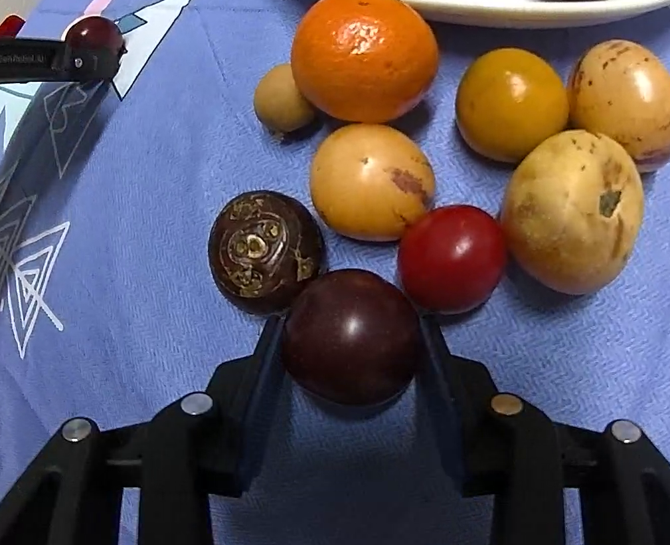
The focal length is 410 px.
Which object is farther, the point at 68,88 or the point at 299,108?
the point at 68,88

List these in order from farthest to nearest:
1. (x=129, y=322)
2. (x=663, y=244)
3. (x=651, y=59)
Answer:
(x=129, y=322) > (x=663, y=244) > (x=651, y=59)

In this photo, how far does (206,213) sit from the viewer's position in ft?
0.538

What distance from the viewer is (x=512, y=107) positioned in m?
0.105

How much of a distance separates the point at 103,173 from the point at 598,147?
0.223m

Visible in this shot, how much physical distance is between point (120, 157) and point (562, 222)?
8.04 inches

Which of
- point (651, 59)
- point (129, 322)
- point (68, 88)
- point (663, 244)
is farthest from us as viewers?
point (68, 88)

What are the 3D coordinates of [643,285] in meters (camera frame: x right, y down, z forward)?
(0.104, 0.008, 0.110)

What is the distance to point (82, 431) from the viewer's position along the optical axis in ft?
0.218

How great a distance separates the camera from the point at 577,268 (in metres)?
0.094

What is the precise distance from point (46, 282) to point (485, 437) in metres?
0.227

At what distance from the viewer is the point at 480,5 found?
0.106 meters

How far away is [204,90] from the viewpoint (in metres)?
0.180

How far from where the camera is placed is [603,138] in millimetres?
90

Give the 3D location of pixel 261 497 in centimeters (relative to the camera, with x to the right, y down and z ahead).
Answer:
(-2.8, 8.5, 13.4)

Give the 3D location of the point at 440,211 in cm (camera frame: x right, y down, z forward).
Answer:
(3.0, -1.7, 11.3)

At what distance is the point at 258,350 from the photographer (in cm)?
10.2

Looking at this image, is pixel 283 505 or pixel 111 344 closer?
pixel 283 505

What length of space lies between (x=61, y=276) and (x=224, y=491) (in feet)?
0.585

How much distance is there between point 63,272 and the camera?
18.7cm

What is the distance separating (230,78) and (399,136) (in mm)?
104

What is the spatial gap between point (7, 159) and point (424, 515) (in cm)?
35.6
